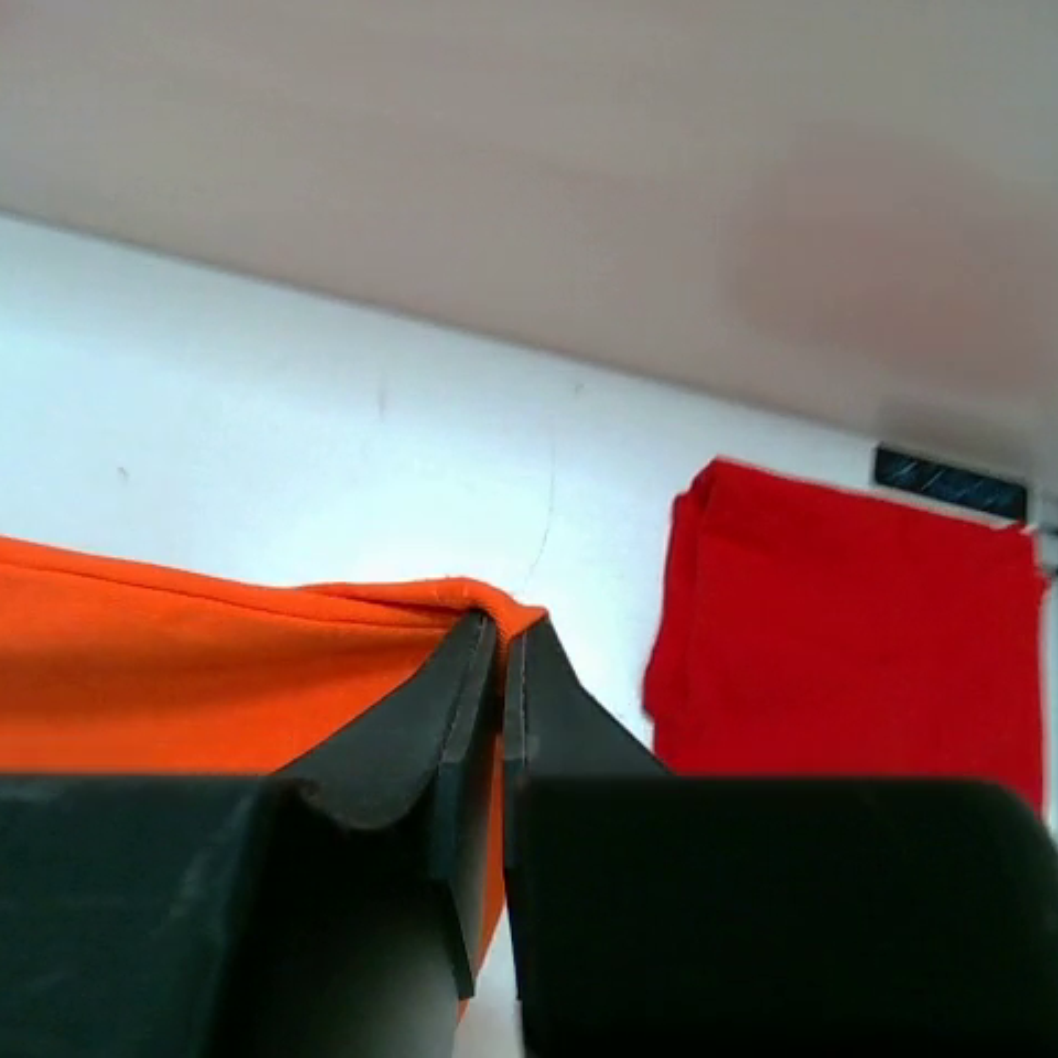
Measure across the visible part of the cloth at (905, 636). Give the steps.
Real size ≈ 23.3 cm
Edges: (662, 613), (1039, 650)
Size in pixels = √((1039 - 662)² + (650 - 613)²) = 379 px
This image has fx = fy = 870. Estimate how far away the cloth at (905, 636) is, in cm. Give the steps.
Distance = focal length × real size / size in pixels = 870 × 23.3 / 379 = 53.5 cm
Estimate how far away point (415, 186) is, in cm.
48.9
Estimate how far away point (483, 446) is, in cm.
57.8
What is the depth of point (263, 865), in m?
0.038
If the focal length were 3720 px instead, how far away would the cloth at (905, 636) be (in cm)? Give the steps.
Distance = focal length × real size / size in pixels = 3720 × 23.3 / 379 = 228.7 cm
